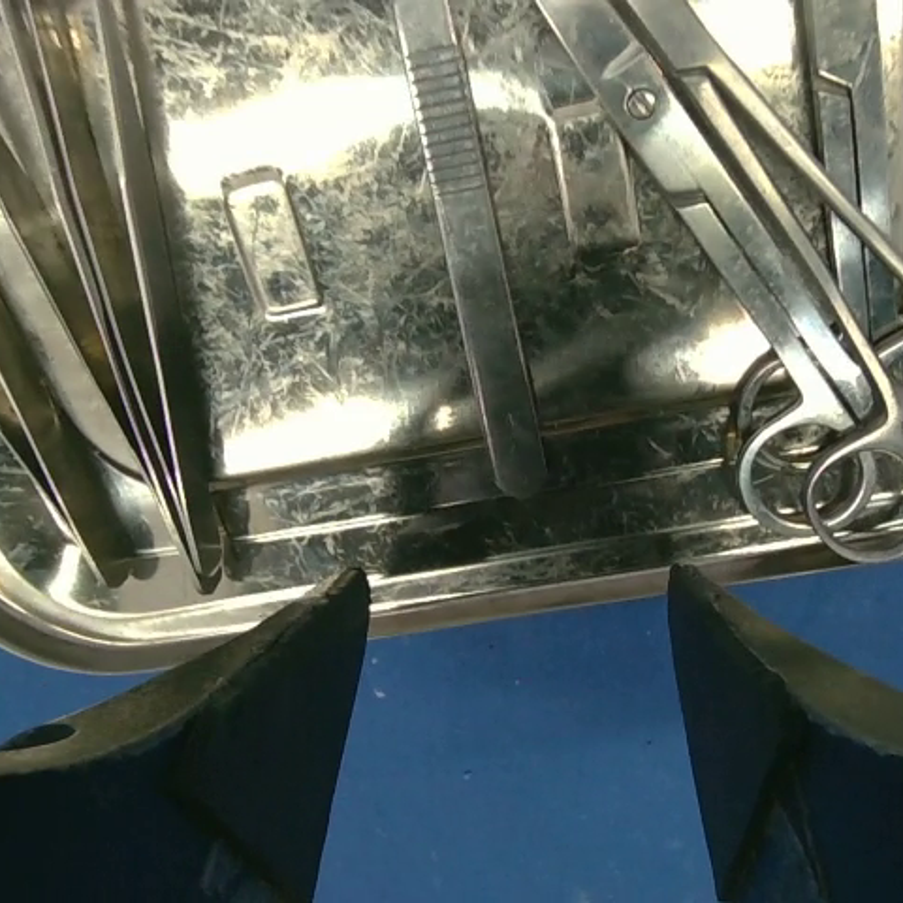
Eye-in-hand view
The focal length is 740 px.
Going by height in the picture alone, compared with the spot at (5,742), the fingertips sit higher.
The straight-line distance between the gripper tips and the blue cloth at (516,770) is 6.6 centimeters.
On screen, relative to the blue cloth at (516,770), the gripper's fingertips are higher.
